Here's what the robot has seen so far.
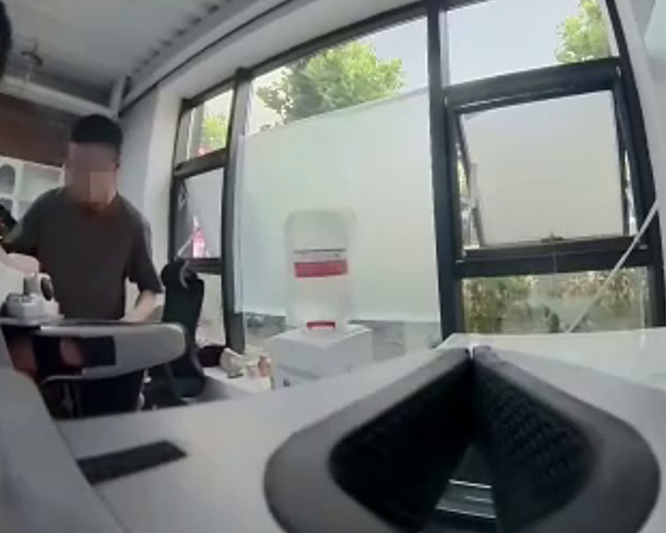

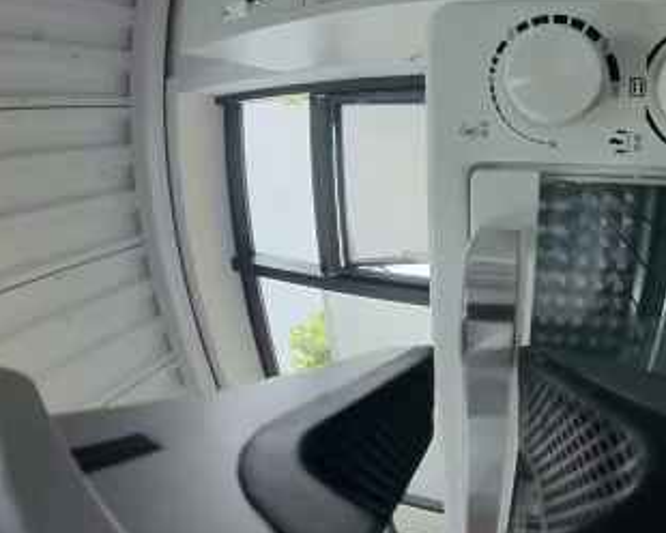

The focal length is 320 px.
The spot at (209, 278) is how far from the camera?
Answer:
7 feet
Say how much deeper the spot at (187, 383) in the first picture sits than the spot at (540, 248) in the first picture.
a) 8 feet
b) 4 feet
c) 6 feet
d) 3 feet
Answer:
d
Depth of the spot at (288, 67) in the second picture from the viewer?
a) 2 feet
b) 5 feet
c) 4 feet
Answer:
c
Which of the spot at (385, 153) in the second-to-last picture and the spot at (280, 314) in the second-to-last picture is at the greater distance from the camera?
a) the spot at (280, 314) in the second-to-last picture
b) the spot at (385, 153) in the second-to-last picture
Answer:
a
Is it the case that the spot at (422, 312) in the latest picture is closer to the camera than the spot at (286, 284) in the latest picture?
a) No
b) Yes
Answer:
b
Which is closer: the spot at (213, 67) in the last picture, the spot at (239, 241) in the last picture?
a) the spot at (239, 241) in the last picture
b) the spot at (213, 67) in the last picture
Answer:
b
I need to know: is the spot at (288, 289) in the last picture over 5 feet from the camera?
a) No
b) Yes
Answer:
b
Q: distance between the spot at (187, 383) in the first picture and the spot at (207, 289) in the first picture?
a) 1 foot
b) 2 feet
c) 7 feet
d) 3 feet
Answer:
d
